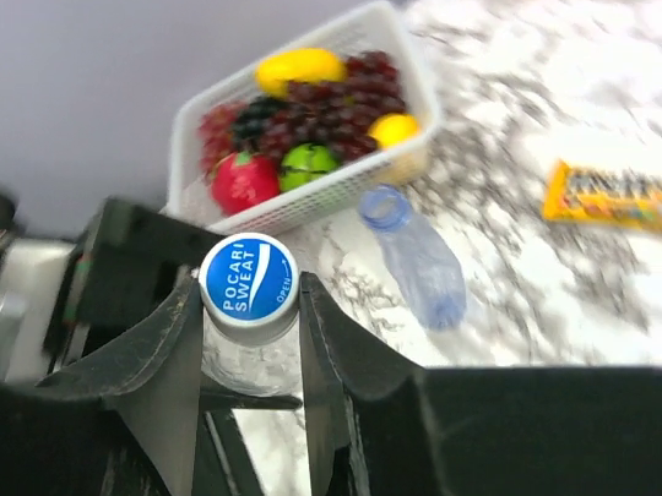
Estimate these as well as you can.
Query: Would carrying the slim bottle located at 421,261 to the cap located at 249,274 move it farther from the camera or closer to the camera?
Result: closer
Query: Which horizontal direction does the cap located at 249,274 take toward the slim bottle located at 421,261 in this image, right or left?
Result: right
